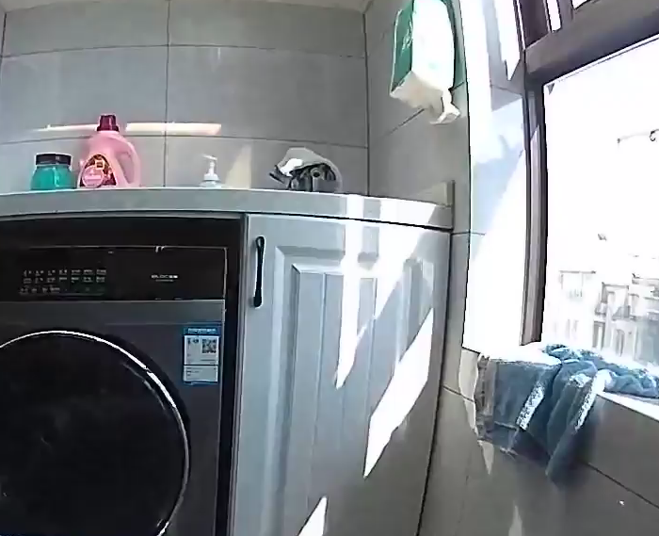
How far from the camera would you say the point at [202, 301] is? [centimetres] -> 102.3
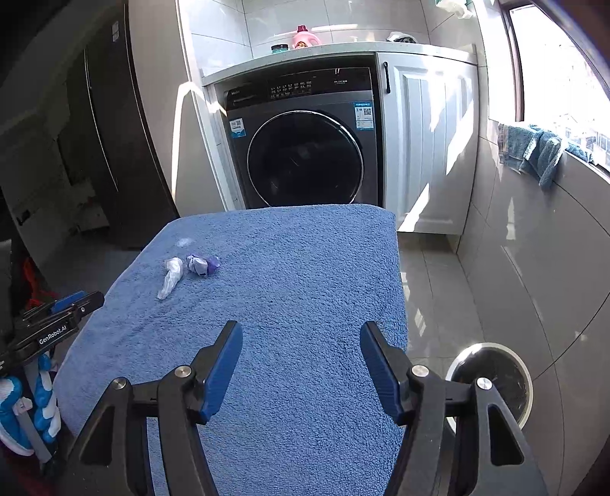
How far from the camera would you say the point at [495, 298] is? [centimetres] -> 60.7
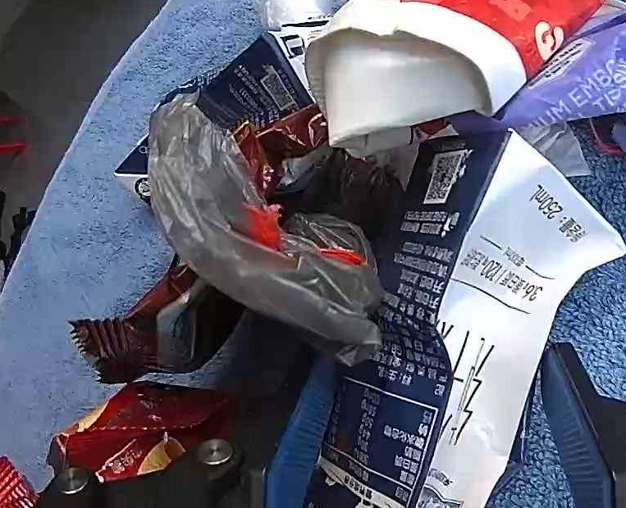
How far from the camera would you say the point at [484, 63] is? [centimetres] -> 8.7
